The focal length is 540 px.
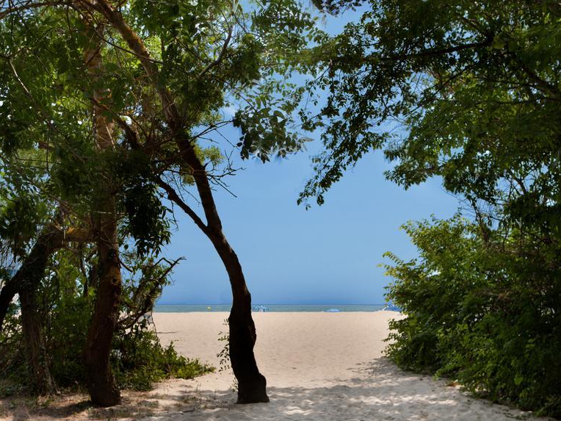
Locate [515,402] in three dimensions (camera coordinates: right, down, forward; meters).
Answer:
(2.91, 2.37, 6.68)

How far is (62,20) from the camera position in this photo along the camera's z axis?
616 cm

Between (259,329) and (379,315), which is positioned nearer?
(259,329)

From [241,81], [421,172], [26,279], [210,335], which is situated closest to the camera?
[241,81]

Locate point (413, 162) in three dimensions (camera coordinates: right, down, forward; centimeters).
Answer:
(236, -86, 962)

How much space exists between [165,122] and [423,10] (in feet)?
10.4

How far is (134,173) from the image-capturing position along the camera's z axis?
17.5 feet

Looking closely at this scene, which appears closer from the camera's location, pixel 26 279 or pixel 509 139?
pixel 509 139

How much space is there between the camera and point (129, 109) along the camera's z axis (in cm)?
636

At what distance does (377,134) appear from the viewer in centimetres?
636

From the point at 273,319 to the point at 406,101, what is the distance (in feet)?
42.1

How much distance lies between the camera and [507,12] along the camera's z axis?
536 cm

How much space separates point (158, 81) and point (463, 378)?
18.0ft

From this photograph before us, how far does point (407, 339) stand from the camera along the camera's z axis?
387 inches

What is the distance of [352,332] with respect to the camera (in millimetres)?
14976

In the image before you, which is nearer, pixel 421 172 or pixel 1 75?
pixel 1 75

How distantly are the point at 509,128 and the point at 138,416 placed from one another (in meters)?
5.12

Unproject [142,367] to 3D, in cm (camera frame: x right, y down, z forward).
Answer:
(-215, 246, 866)

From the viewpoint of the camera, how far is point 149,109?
664 centimetres

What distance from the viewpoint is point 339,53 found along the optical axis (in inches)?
239

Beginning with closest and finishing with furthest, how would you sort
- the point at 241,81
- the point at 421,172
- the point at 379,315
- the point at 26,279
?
the point at 241,81, the point at 26,279, the point at 421,172, the point at 379,315

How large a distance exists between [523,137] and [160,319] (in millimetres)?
15376

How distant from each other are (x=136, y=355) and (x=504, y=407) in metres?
5.47
